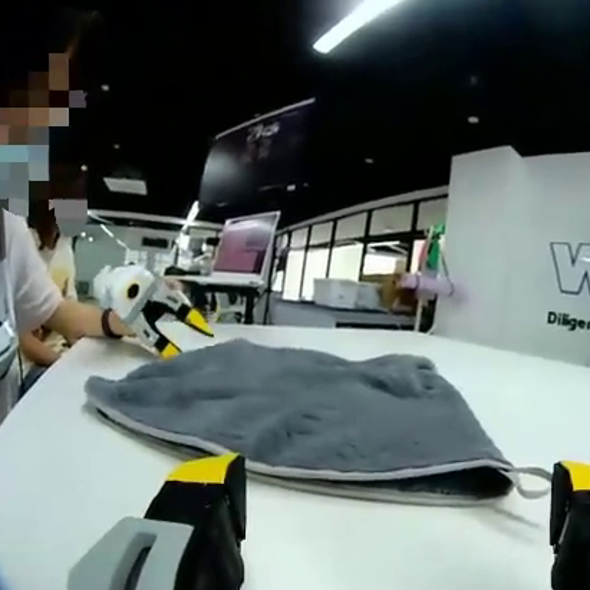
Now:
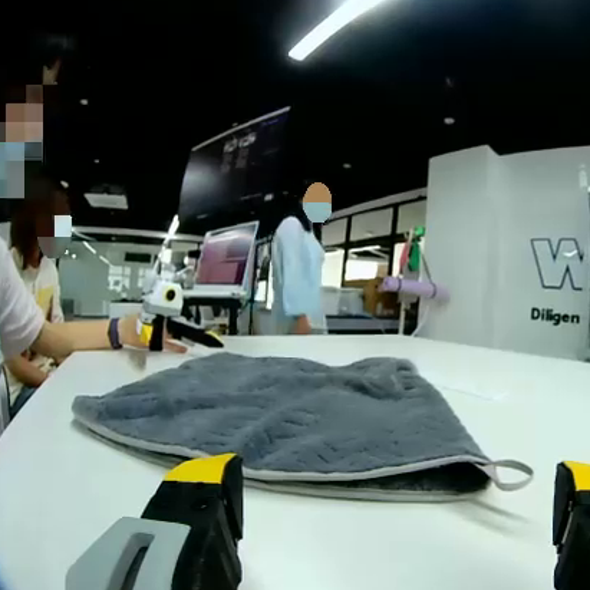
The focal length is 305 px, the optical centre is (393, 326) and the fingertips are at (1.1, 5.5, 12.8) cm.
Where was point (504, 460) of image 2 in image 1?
[529, 467]
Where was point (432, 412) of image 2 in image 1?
[453, 414]
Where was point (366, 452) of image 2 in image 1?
[387, 452]
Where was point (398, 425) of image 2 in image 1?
[419, 425]
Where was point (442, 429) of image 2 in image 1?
[464, 432]
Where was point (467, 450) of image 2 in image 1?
[490, 454]
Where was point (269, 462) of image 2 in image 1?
[286, 459]
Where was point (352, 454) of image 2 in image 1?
[372, 453]
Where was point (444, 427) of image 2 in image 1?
[465, 429]
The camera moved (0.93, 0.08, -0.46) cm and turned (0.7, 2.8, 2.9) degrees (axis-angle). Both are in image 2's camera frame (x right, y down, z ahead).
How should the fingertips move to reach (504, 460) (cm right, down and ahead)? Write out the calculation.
Same point in image 1: (529, 467)
Lens distortion: too large to triangulate
Depth ≈ 16.9 cm
Right of the camera ≈ 7.0 cm
Down from the camera ≈ 8.4 cm
Offset = (right, down, depth) − fingertips = (7.0, 8.4, 16.9) − (1.1, 5.5, 12.8) = (5.9, 2.9, 4.1) cm
Would the fingertips close on that exact spot? no
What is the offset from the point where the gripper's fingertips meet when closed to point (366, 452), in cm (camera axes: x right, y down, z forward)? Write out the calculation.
Same point in image 1: (387, 452)
Lens distortion: too large to triangulate
Depth ≈ 19.7 cm
Right of the camera ≈ -1.9 cm
Down from the camera ≈ 8.7 cm
Offset = (right, down, depth) − fingertips = (-1.9, 8.7, 19.7) − (1.1, 5.5, 12.8) = (-3.0, 3.2, 6.9) cm
Would the fingertips close on that exact spot? no
